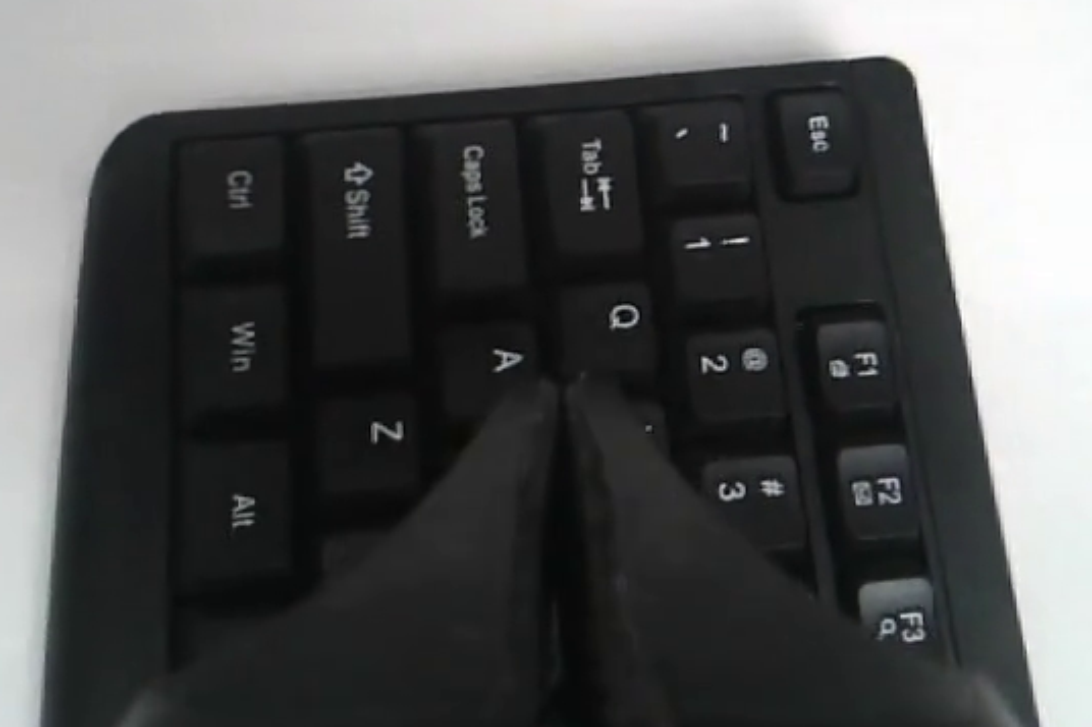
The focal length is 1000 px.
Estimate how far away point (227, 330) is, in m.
0.155
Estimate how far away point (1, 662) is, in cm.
15.6
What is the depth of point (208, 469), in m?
0.150
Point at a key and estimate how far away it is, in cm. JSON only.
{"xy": [355, 165], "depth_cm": 16.1}
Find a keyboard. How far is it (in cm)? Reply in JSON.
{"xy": [324, 282], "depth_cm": 15.6}
